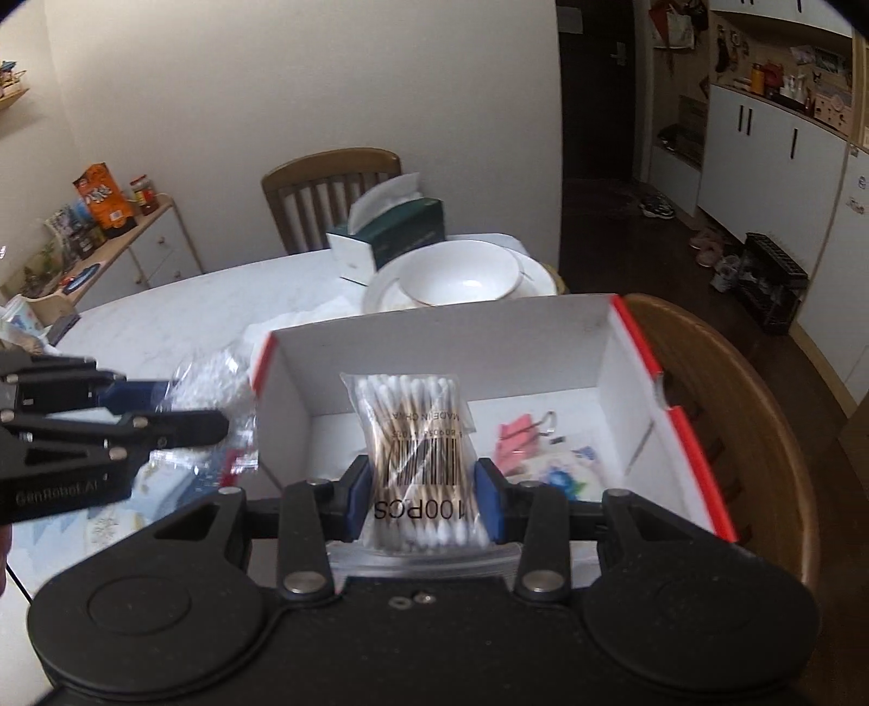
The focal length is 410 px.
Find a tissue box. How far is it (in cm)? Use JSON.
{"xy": [408, 226], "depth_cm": 50.8}
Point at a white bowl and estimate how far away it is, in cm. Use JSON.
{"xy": [454, 270], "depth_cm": 40.1}
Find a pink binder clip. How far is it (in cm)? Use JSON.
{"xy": [517, 445], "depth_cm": 30.5}
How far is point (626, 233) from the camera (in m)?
2.044
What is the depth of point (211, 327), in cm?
52.4
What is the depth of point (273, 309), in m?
0.530
